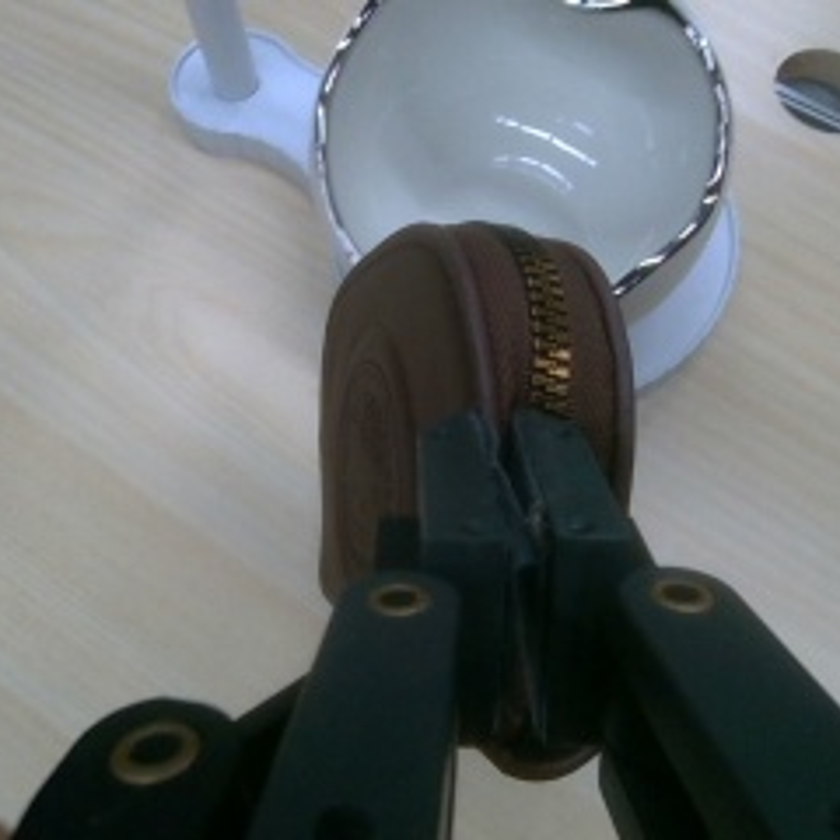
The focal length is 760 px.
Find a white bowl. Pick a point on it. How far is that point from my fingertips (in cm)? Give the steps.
Where the fingertips would meet: pixel (482, 464), depth ≈ 11.2 cm
White bowl: pixel (519, 113), depth ≈ 27.9 cm
Forward = object depth - fingertip depth = 27.9 - 11.2 = 16.7 cm
Right of the fingertips ≈ 2.7 cm
Down from the fingertips ≈ -11.9 cm
Straight-line distance = √(forward² + right² + down²) = √(16.7² + 2.7² + (-11.9)²) = 20.7 cm
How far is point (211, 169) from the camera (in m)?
0.33
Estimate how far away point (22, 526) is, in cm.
27.9
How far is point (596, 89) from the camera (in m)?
0.26
